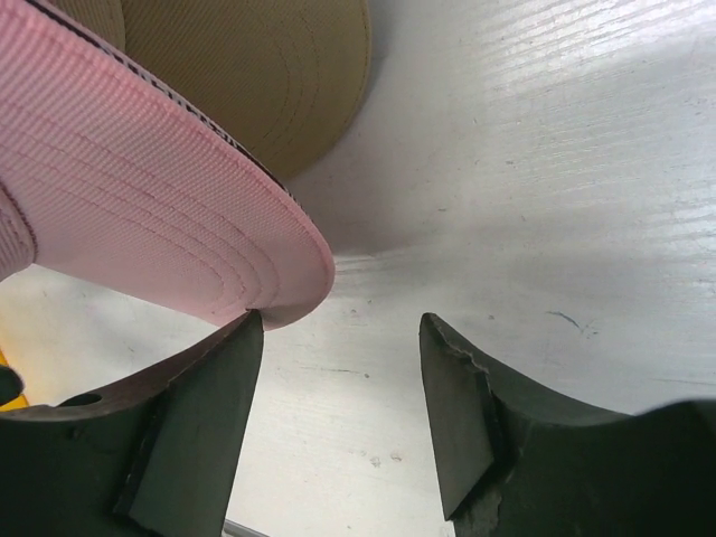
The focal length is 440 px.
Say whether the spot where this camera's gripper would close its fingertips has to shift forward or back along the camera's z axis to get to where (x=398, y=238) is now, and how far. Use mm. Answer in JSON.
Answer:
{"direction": "forward", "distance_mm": 26}

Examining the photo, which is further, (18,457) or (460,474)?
(460,474)

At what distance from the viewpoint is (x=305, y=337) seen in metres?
0.225

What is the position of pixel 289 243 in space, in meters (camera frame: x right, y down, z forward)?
(-0.019, -0.009, 0.119)

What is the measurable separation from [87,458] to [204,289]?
0.090 metres

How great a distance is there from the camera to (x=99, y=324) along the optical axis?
342 mm

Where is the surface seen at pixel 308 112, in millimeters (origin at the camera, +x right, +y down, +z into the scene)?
(-18, -58, 156)

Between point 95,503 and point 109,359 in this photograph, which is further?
point 109,359

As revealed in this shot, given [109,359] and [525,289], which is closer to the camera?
[525,289]

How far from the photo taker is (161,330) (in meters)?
0.296

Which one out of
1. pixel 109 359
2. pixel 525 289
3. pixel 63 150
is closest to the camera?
pixel 63 150

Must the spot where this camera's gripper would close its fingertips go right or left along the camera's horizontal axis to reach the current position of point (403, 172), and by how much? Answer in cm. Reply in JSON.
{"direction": "right", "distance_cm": 2.3}

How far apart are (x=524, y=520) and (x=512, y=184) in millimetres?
108

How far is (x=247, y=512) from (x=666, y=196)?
340mm

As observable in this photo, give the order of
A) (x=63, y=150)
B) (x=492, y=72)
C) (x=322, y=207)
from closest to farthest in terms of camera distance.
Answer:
(x=63, y=150), (x=492, y=72), (x=322, y=207)

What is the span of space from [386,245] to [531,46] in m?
0.086

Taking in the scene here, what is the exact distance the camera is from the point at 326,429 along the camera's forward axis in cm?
24.5

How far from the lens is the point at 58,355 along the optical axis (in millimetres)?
409

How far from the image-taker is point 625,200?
131 millimetres

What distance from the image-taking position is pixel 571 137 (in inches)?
5.20

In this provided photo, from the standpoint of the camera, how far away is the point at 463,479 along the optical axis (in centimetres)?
9.2

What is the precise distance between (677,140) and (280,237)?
112 millimetres

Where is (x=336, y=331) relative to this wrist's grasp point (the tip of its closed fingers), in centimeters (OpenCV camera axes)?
(-0.4, 1.1, 6.4)

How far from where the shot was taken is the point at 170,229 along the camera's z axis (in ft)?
0.361

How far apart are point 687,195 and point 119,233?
155mm

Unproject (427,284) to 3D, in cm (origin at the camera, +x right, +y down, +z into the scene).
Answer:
(2.8, 0.4, 17.7)

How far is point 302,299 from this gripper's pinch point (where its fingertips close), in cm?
1.5
